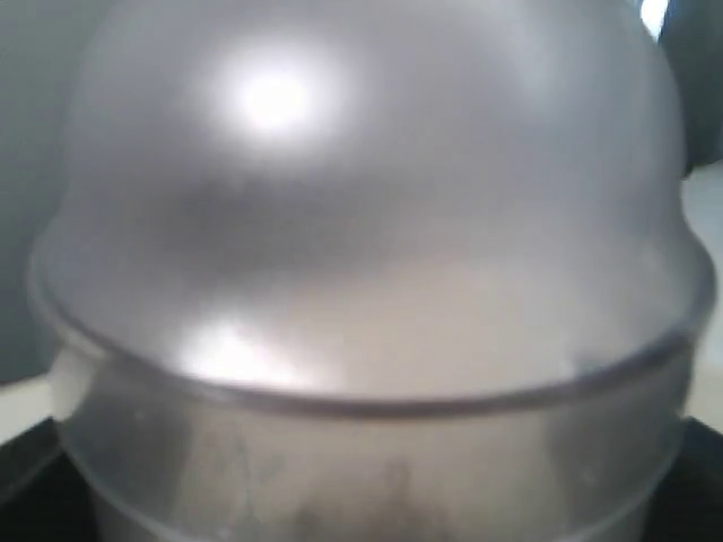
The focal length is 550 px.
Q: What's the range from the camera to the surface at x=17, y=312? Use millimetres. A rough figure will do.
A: 797 mm
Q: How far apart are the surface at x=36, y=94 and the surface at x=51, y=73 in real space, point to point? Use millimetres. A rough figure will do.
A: 32 mm
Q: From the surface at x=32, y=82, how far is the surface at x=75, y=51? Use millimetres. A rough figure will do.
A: 66 mm
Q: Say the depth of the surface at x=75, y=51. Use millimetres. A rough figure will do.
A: 716 mm
